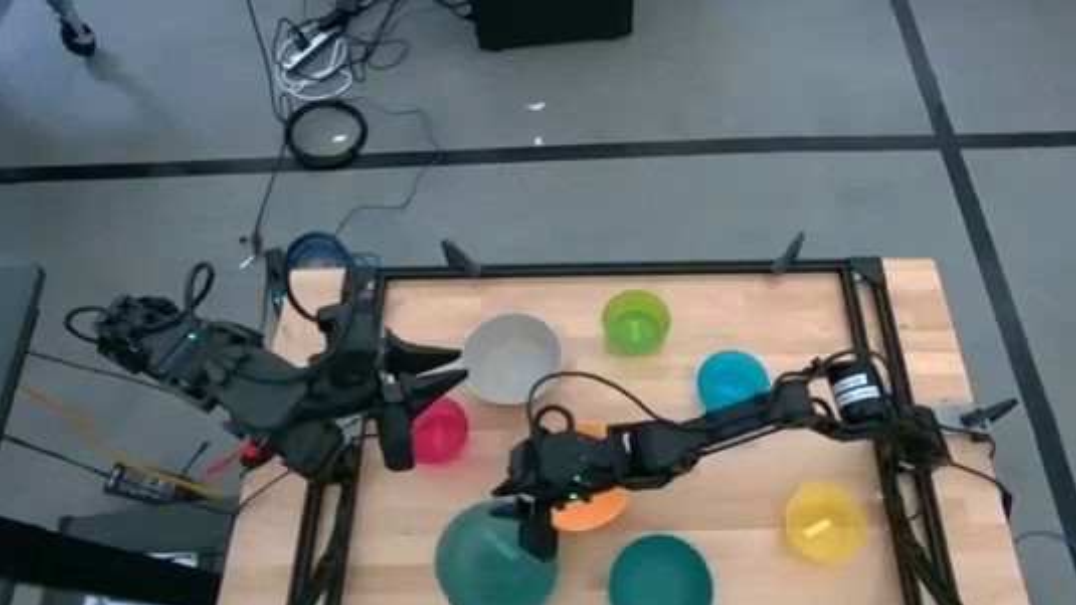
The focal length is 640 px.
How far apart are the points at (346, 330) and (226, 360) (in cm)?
9.6
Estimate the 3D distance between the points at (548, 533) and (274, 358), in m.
0.417
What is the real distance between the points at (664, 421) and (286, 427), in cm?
41.3
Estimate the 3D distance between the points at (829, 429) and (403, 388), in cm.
45.9
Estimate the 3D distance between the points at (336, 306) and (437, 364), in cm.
12.6
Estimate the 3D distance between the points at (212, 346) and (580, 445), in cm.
38.1
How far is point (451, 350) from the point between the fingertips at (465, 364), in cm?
2.1
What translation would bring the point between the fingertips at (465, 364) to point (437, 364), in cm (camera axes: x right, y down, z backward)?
-3.1, 0.0, -0.5
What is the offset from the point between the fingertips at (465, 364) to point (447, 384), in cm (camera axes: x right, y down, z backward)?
-1.3, 2.0, 2.4
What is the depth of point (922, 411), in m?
0.912
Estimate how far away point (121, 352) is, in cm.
69.9
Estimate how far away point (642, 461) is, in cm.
77.8
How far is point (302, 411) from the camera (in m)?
0.587
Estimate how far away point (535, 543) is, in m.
0.790
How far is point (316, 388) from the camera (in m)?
0.585
